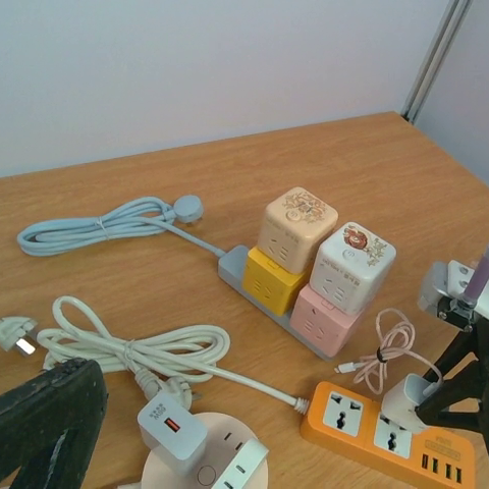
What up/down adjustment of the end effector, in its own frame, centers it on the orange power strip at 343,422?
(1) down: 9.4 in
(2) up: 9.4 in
1

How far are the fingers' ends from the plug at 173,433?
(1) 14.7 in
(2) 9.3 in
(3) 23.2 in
2

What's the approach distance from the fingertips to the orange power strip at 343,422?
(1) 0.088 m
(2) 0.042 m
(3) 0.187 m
3

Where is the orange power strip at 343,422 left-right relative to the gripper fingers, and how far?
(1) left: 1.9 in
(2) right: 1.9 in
2

